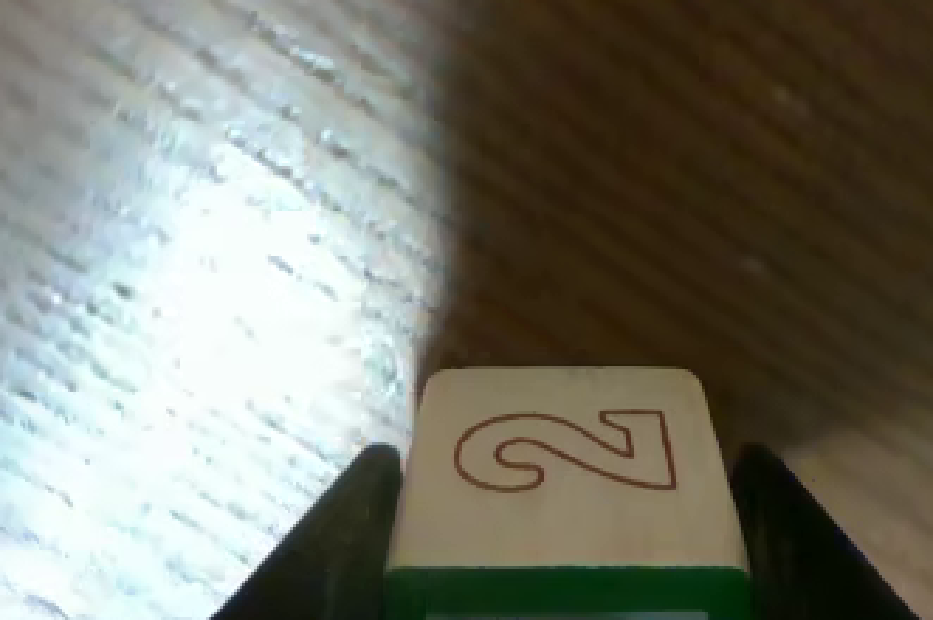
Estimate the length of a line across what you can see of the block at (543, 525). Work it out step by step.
Actual size ≈ 2.9 cm
Opposite edges: (396, 525), (737, 525)
Size in the image = 737 − 396 = 341 px
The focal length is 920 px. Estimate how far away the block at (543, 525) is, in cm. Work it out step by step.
Distance = focal length × actual size / size in the image = 920 × 2.9 / 341 = 7.8 cm
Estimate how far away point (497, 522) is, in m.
0.08
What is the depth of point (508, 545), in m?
0.07
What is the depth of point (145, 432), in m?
0.10
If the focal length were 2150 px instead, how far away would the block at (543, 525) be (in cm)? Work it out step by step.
Distance = focal length × actual size / size in the image = 2150 × 2.9 / 341 = 18.3 cm
